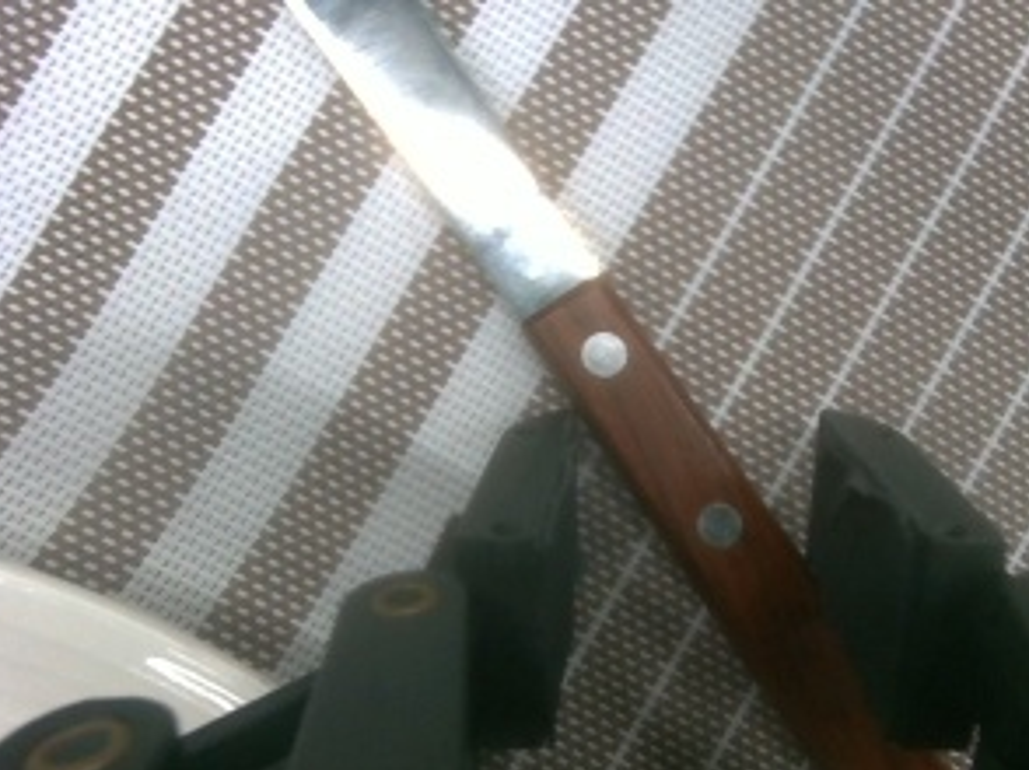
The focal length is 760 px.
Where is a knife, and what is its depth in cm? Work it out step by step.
Location: (379, 40)
Endpoints: (601, 440), (679, 386)
Apparent size = sqrt((679 - 601)^2 + (440 - 386)^2) = 95 px
True size: about 1.3 cm
Depth = focal length * true size / apparent size = 760 * 1.3 / 95 = 10.4 cm
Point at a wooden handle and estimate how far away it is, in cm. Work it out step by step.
Location: (736, 551)
Endpoints: (710, 607), (794, 549)
Apparent size = sqrt((794 - 710)^2 + (607 - 549)^2) = 102 px
True size: about 1.2 cm
Depth = focal length * true size / apparent size = 760 * 1.2 / 102 = 8.9 cm
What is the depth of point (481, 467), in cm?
11.3
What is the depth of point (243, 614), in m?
0.11
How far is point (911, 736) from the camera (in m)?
0.07
